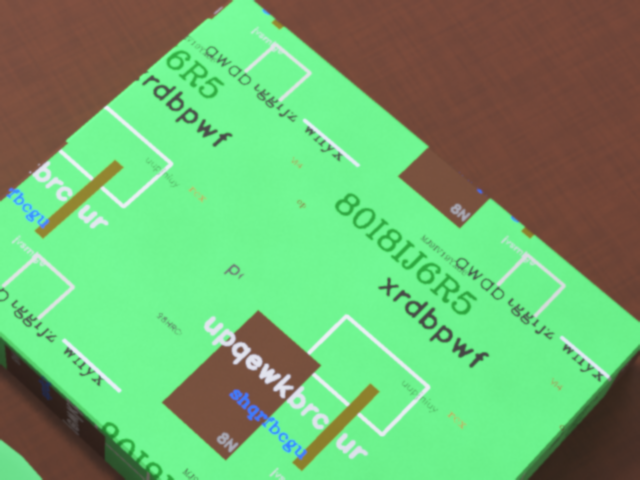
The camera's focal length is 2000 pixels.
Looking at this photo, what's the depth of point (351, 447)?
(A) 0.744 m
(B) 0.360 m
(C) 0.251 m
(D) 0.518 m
D
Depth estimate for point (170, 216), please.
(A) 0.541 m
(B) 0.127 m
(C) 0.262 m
A
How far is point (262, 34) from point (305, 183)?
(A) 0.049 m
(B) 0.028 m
A
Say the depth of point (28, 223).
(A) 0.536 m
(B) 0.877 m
A
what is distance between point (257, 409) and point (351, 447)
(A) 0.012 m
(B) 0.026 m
B
